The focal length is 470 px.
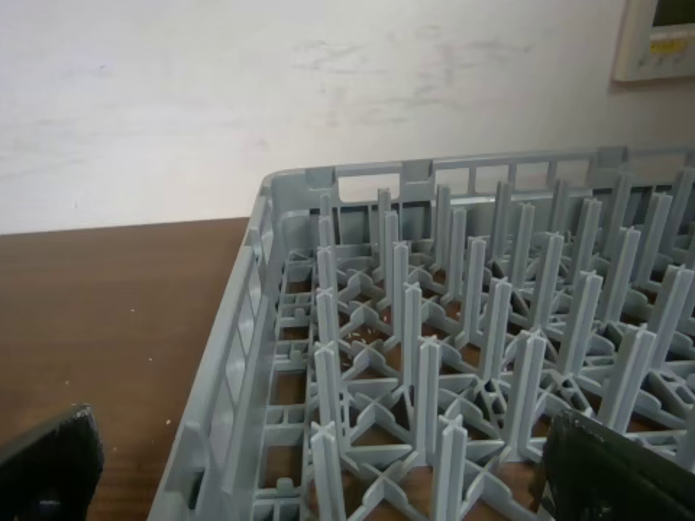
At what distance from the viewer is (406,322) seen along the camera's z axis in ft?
0.967

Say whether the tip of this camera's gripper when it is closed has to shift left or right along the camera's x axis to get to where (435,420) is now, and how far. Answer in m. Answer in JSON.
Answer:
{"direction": "right", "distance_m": 0.054}

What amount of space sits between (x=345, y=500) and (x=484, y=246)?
187 mm

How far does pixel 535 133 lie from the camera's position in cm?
59.3

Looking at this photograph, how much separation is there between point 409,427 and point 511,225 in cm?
25.4

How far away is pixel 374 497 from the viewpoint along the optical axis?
24.7 cm

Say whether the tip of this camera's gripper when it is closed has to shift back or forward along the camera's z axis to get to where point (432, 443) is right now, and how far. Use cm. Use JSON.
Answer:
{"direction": "forward", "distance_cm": 17.8}

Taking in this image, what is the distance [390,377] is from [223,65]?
41.1 cm

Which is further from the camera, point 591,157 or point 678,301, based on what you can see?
point 591,157

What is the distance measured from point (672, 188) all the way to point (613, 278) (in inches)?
6.21

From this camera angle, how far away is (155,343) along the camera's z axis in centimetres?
40.5

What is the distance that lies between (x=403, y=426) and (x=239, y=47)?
1.477 feet

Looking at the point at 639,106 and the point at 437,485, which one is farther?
the point at 639,106

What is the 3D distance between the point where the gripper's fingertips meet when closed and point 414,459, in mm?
196

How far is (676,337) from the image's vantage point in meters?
0.348

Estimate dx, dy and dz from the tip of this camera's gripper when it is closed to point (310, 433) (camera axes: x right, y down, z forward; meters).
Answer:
(-0.017, 0.072, 0.192)

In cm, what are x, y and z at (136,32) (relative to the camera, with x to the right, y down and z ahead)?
(-24.0, -26.0, 52.0)

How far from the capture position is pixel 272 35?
0.528m

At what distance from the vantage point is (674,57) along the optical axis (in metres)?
0.547

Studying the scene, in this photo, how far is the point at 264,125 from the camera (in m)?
0.574

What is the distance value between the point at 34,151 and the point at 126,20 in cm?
20.9

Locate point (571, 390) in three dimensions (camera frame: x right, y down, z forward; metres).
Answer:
(0.143, 0.083, 0.309)

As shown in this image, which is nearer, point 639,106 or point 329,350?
point 329,350

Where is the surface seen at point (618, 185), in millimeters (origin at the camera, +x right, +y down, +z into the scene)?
(240, -66, 427)

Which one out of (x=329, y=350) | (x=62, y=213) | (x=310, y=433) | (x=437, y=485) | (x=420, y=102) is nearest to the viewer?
(x=437, y=485)

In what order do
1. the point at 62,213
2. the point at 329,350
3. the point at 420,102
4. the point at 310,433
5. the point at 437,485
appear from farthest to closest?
1. the point at 62,213
2. the point at 420,102
3. the point at 310,433
4. the point at 329,350
5. the point at 437,485

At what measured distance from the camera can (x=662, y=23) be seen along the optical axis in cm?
52.9
